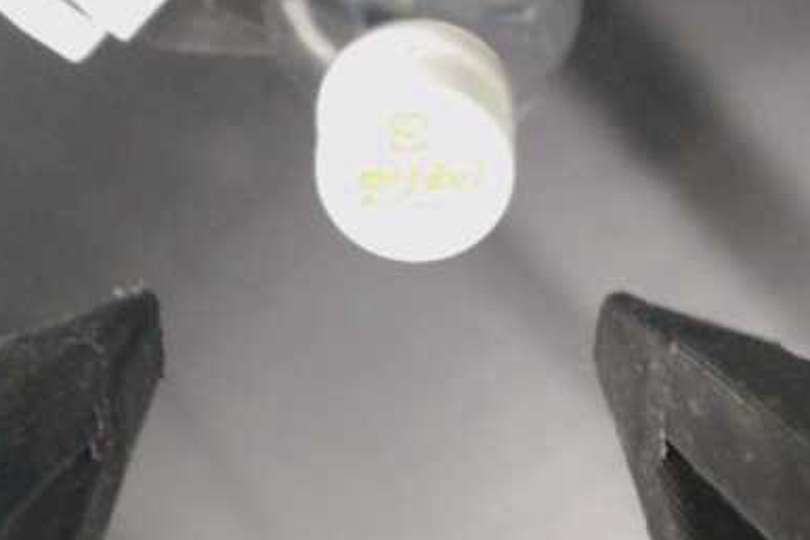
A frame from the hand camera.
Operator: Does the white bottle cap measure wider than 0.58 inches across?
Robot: yes
